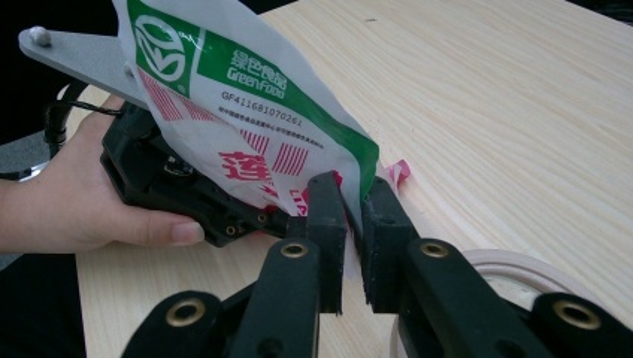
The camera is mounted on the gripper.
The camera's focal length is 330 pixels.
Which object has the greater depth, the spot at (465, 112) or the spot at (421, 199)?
The spot at (465, 112)
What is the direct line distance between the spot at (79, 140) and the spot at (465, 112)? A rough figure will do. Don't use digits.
Thirty centimetres
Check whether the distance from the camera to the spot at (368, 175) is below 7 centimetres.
No
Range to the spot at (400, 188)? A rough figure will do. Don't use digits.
Twenty-six centimetres
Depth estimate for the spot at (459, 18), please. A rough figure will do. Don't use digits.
Forty centimetres
